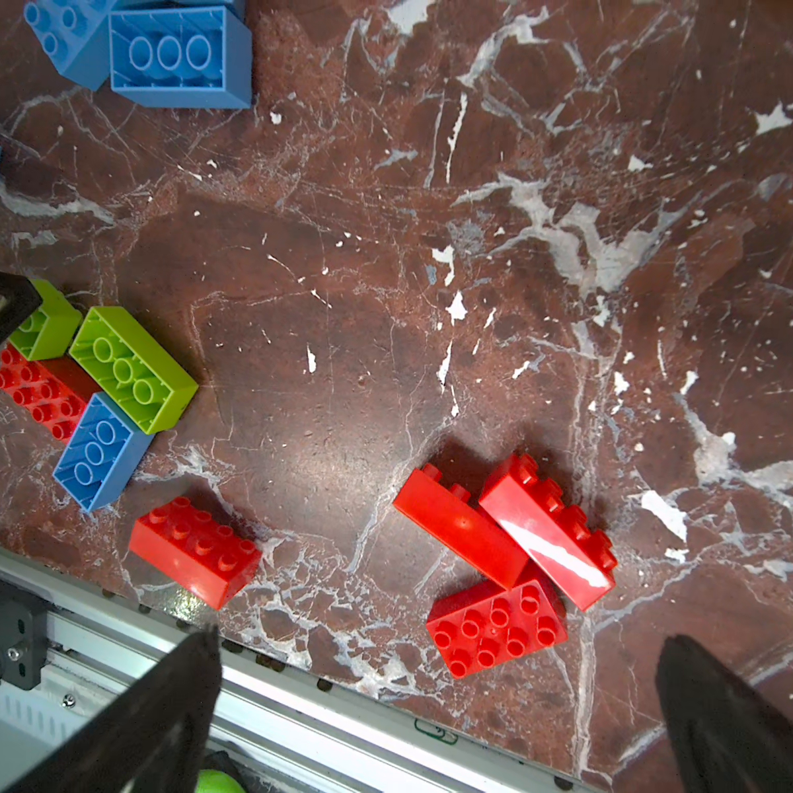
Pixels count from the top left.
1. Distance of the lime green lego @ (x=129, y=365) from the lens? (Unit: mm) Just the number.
245
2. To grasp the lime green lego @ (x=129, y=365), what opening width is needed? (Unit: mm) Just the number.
39
